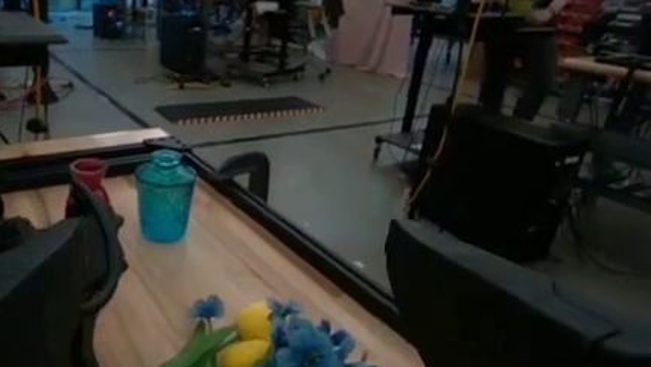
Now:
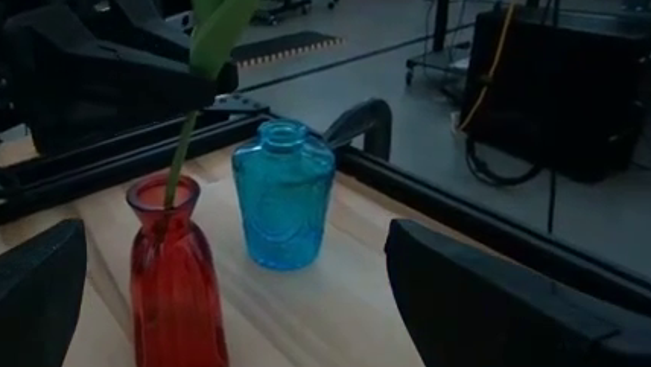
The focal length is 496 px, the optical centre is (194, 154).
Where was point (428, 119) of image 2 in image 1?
[386, 192]
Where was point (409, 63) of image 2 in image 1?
[378, 139]
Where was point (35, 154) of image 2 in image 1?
[20, 155]
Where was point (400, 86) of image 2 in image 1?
[368, 158]
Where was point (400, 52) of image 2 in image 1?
[374, 128]
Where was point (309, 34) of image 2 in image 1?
[295, 99]
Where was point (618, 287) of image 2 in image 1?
[336, 270]
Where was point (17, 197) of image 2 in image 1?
[3, 179]
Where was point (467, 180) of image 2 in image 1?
hidden
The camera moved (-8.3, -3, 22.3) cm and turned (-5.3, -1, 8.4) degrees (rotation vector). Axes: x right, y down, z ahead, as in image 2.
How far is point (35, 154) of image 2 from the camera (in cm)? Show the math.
Match in image 1: (20, 155)
Lens distortion: small
Corrected for the turn = (20, 155) rotated by (5.3, 1, -8.4) degrees = (28, 134)
Disparity in y = 134 - 154 = -20 px
Pixels from centre = 134 - 154 = -20 px
Depth = (focal length * move down - pixels from centre * move ahead) / disparity = (496 * (-3) - (-20) * 22.3) / (-20) = (-1488 - (-446)) / (-20) = -1042 / (-20) = 52.1 cm
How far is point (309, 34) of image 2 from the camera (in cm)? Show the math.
Match in image 1: (295, 99)
Lens distortion: small
Corrected for the turn = (295, 99) rotated by (5.3, 1, -8.4) degrees = (293, 37)
Disparity in x = 293 - 309 = -16 px
Pixels from centre = 293 - 194 = 99 px
Depth = (focal length * move right - pixels from centre * move ahead) / disparity = (496 * (-8.3) - 99 * 22.3) / (-16) = (-4116.8 - 2207.7) / (-16) = -6324.5 / (-16) = 395.3 cm
